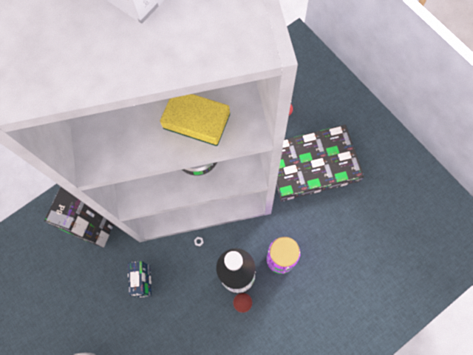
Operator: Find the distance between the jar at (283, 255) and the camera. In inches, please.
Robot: Approx. 36.9 inches.
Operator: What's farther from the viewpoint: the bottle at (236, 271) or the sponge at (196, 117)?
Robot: The bottle.
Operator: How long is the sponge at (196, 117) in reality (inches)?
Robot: Approx. 3.6 inches.
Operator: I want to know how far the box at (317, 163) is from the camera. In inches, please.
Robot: Approx. 42.8 inches.
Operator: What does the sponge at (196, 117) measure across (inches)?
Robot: Approx. 2.4 inches.
